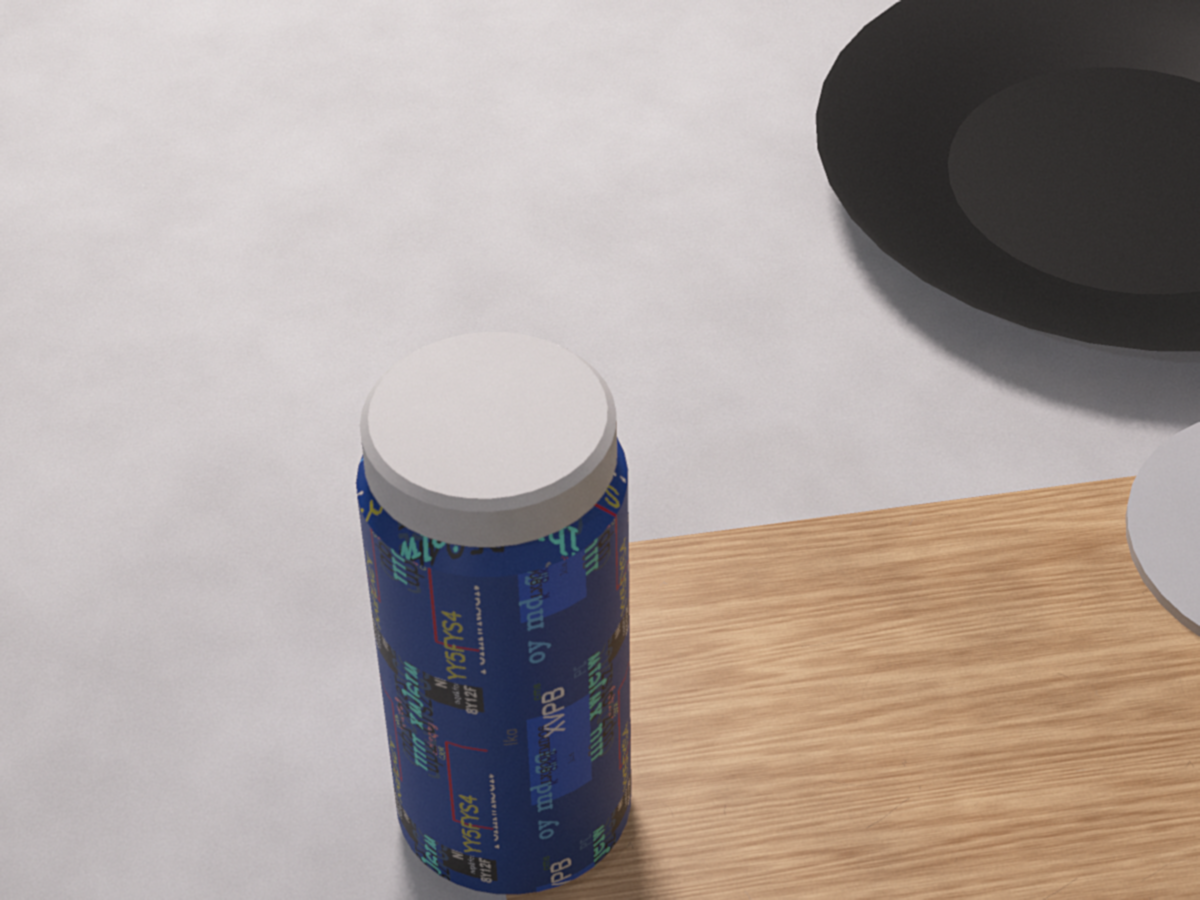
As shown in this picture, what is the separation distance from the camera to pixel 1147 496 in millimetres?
696

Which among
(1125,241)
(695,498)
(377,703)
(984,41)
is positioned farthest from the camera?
(984,41)

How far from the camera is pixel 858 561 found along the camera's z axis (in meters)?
0.69

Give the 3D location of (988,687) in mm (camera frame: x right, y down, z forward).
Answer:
(107, 65, 651)

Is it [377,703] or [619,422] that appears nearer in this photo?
[377,703]

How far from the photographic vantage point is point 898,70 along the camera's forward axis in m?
0.83

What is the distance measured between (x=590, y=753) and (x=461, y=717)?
3.8 centimetres

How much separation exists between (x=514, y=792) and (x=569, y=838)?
28 millimetres

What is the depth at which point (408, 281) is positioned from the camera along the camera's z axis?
30.56 inches

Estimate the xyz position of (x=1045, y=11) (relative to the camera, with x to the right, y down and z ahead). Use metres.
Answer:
(0.161, -0.158, 0.856)

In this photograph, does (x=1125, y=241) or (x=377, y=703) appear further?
(x=1125, y=241)

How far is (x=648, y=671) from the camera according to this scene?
2.155 feet

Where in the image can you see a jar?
(500, 607)

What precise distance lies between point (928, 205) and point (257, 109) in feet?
0.79

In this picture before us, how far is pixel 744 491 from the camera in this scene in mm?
706

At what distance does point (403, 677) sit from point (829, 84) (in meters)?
0.34

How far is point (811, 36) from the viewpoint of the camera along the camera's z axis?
0.87 metres

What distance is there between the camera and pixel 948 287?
29.06 inches
